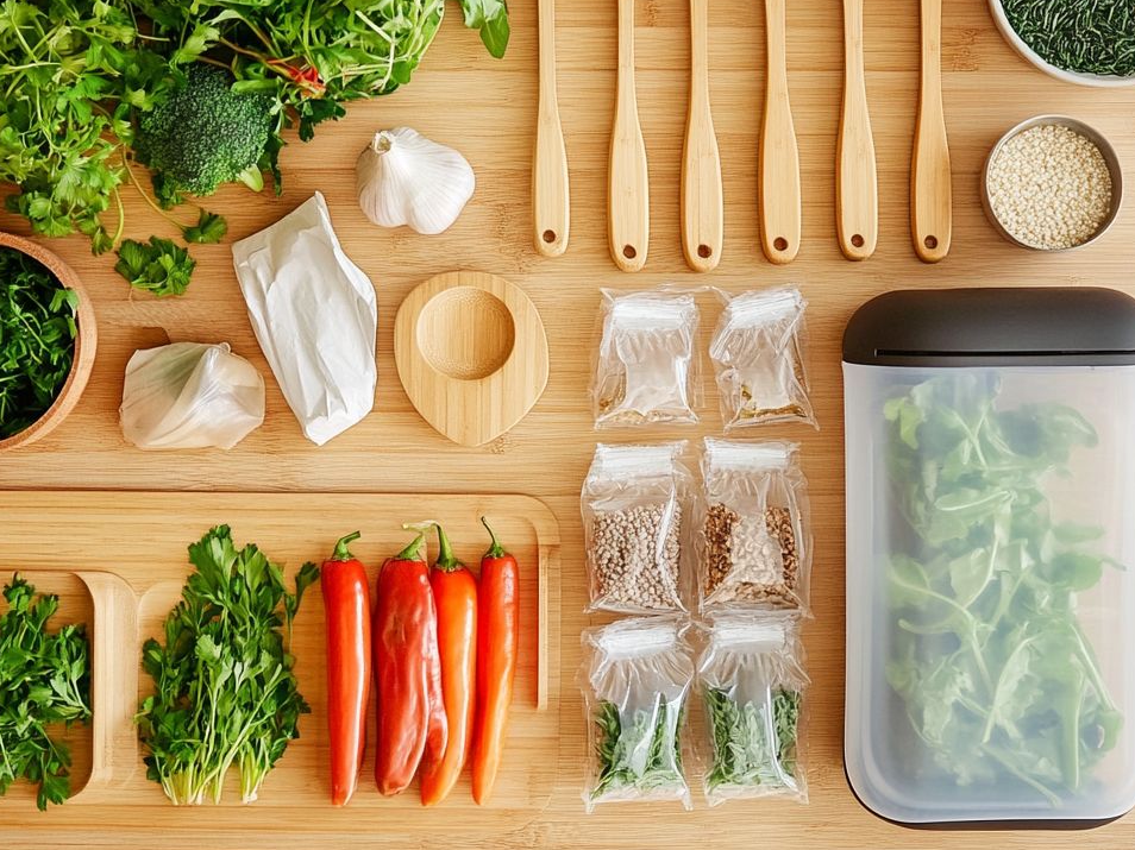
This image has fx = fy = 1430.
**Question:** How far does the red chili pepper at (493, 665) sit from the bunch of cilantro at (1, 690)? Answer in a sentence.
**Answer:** The 3D distance between the bunch of cilantro at (1, 690) and the red chili pepper at (493, 665) comes to 0.24m.

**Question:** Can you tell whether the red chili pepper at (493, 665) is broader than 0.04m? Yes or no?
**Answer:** No

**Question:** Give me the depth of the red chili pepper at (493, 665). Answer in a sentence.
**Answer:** In camera coordinates, the red chili pepper at (493, 665) has a depth of 0.70m.

